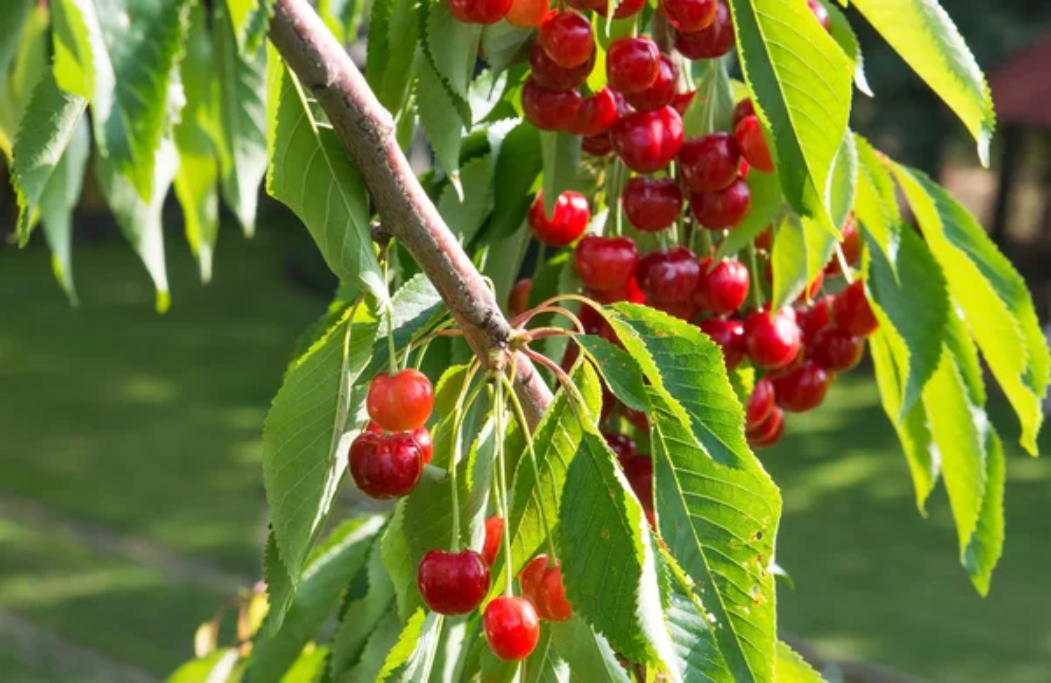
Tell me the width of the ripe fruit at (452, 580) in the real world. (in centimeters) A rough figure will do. Around 2 cm, I'd say.
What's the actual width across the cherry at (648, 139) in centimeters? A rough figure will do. Around 2 cm, I'd say.
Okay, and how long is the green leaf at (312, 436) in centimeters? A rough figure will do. Probably 10 cm.
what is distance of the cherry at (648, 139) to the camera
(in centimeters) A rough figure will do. About 74 cm.
